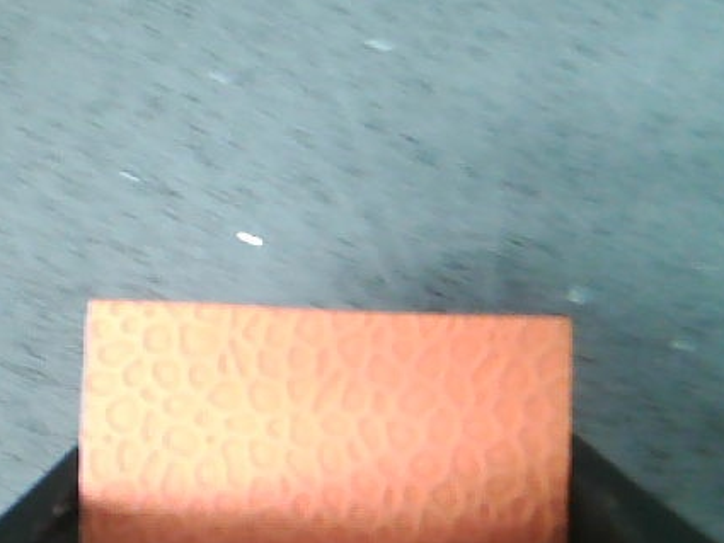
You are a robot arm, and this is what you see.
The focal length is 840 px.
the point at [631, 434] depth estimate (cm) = 22.8
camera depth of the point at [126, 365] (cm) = 10.1
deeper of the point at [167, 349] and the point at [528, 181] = point at [528, 181]
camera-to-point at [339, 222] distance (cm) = 25.3
